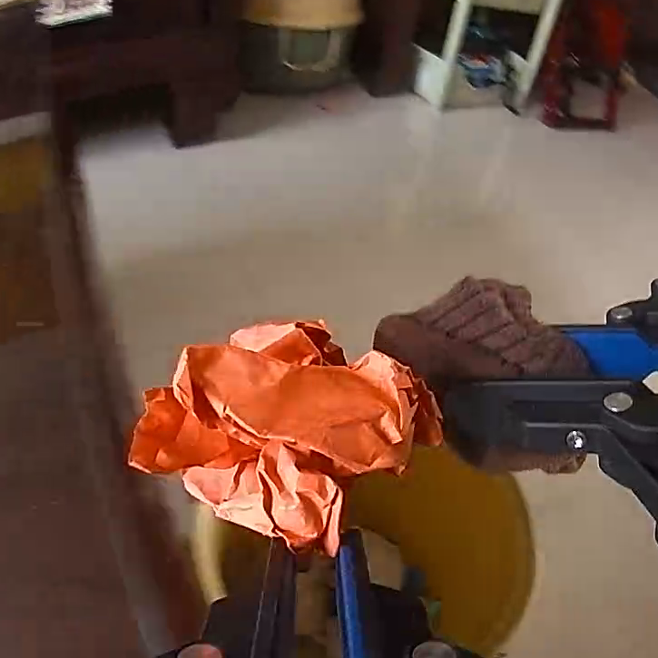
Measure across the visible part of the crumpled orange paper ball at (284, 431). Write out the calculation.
Physical size ≈ 4.7 cm
Edges: (231, 523), (335, 345)
Size in pixels = √((335 - 231)² + (523 - 345)²) = 206 px
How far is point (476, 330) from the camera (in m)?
0.148
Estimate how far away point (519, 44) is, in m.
1.350
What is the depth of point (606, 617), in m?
0.694
